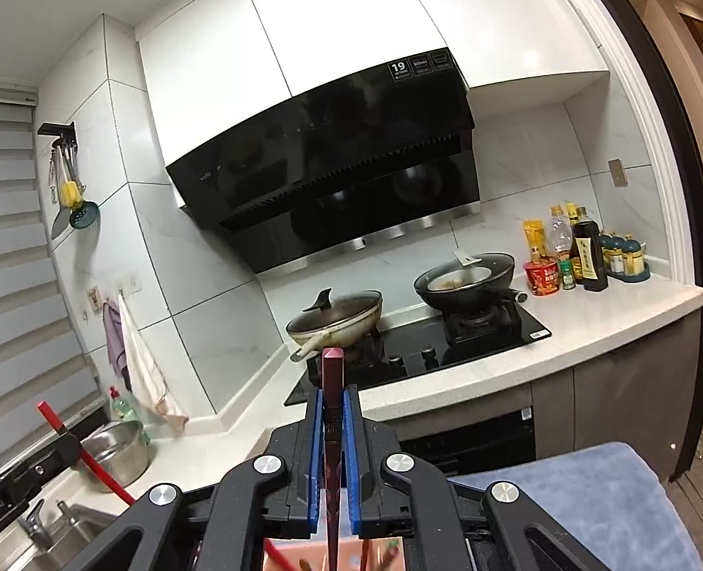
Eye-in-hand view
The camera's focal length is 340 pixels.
Q: How much farther into the scene does the surface at column 82, row 289 lie than the surface at column 255, row 499? [cm] No need to be exact. Write numbers in words.
A: seventy-nine centimetres
Q: How far is the surface at column 591, row 364 from me, looking through this camera? [cm] No need to be exact. Write numbers in words.
A: sixty-six centimetres
Q: How far back from the lens is the surface at column 203, row 70? [cm] No need to be exact. Write numbers in words.
A: eighty-four centimetres
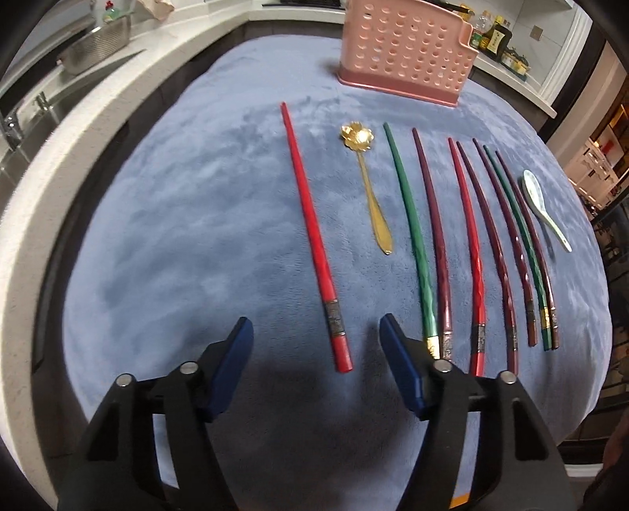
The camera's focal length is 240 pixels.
Q: How much farther into the scene does the surface at column 480, row 177 lie than the surface at column 322, row 366? [cm] No need to be exact. Write numbers in words.
A: eight centimetres
Q: How far is the surface at column 133, row 360 from me, looking through this camera? [cm] No need to be exact. Write numbers in words.
A: eleven centimetres
Q: How far back from the lens is the surface at column 292, row 301? [cm] No need to be exact. Write numbers in words.
A: thirteen centimetres
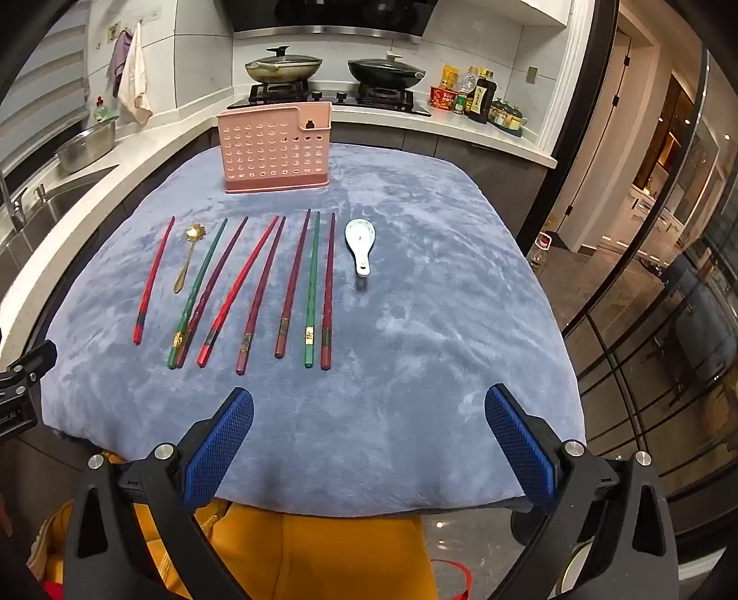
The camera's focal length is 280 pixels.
Q: How much farther into the scene does the surface at column 431, row 116 lie than the surface at column 348, row 279? [cm] No need to be exact. Write numbers in words.
A: fifty-eight centimetres
Q: How far is the surface at column 585, row 211 from me, looking through this camera? [cm] No need to be exact. Write numbers in words.
A: one hundred seventy-eight centimetres
Q: How far back from the lens is the surface at column 307, row 166? [cm] No need to be exact. Write numbers in words.
A: forty-two centimetres
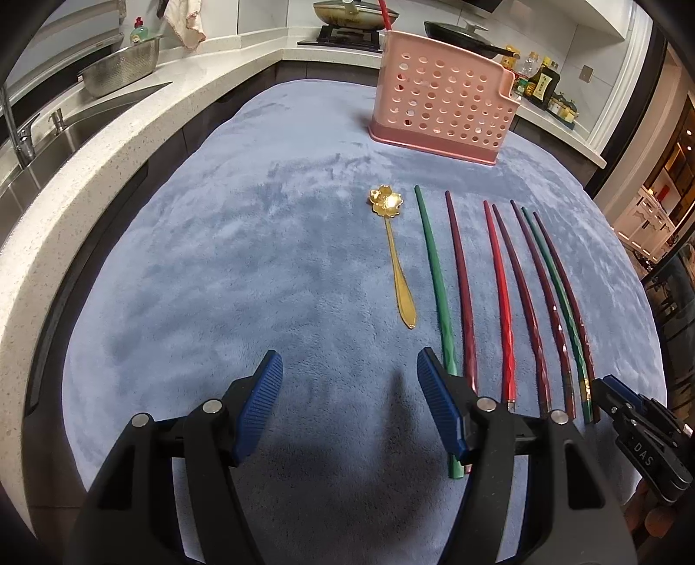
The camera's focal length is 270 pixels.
Q: How much farther into the scene does the surface at column 477, row 291 lie than the surface at column 396, row 358? [cm] No need to be exact. Write numbers in words.
A: three centimetres
Q: How far is the surface at column 179, row 377 from me, looking through this camera? [cm] No need to be exact. Write numbers in words.
A: twelve centimetres
Q: How far back from the lens is the surface at column 342, row 94? [cm] No need to be exact. Write numbers in words.
A: forty-one centimetres
